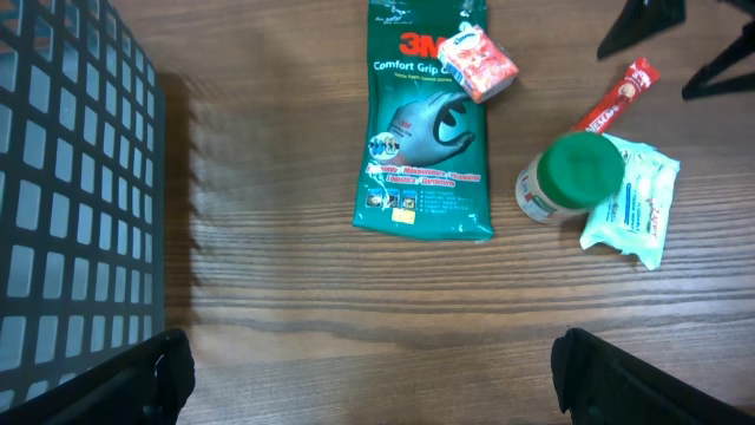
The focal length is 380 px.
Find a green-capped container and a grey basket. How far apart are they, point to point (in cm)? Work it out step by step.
Green-capped container: pixel (572, 176), depth ≈ 31.4 cm
Grey basket: pixel (83, 99), depth ≈ 26.5 cm
Offset across the image ≈ 36.9 cm
Depth offset = 31.4 - 26.5 = 4.9 cm
Distance = √(offset across the image² + depth offset²) = √(36.9² + 4.9²) = 37.2 cm
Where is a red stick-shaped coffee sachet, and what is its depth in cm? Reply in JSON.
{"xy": [641, 76], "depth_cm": 42.1}
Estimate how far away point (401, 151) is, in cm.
39.0
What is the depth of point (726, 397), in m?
0.354
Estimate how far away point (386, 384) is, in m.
0.360
